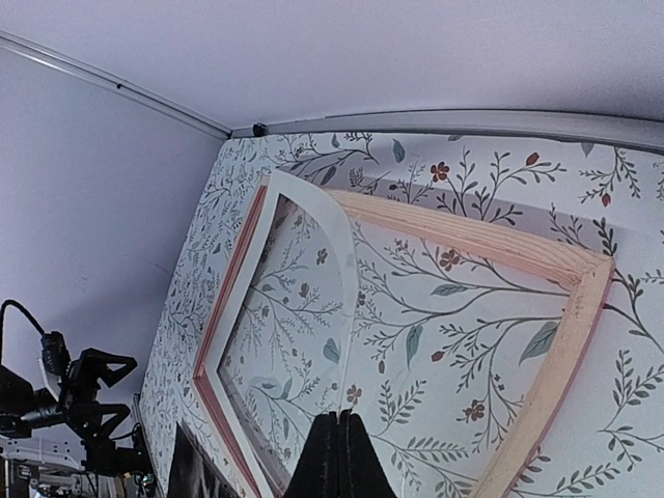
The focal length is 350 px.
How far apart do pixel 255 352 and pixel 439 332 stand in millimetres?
243

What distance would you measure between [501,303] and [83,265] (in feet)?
2.710

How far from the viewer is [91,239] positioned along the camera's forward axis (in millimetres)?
673

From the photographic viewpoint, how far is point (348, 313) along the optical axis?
303 millimetres

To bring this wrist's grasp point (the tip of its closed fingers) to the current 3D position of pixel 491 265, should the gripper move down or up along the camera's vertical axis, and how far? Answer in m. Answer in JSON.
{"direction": "up", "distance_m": 0.040}

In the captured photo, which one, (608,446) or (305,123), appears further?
(305,123)

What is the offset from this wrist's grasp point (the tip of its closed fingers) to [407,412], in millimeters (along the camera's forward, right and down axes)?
(137, 51, 66)

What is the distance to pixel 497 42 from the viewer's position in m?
0.173

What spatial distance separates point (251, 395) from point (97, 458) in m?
0.514

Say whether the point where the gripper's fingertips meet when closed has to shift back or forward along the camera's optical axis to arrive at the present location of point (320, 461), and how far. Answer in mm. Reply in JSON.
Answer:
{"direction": "back", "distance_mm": 25}

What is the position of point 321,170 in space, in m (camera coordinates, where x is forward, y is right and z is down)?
(0.405, -0.015, -0.089)

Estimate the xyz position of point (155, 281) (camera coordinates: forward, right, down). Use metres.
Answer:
(0.783, -0.434, 0.084)

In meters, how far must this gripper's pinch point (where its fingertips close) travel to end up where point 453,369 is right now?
0.148

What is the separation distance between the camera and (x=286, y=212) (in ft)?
1.430

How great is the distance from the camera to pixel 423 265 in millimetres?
260

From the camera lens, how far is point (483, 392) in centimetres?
19.4

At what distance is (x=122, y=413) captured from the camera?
0.350 meters

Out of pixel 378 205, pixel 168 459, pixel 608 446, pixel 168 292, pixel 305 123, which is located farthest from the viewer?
pixel 168 292

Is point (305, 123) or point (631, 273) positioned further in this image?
point (305, 123)

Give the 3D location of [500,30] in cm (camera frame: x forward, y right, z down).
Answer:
(16.2, 9.6, -12.4)

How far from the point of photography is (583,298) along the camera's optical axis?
0.491 feet

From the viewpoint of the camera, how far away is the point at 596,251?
0.166 meters

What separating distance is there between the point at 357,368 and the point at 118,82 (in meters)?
0.740

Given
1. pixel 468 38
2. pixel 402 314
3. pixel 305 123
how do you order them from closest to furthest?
pixel 468 38 → pixel 402 314 → pixel 305 123

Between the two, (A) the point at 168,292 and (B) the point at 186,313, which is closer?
(B) the point at 186,313

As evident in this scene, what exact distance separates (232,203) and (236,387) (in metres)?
0.310

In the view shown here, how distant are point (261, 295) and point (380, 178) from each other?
20.5 cm
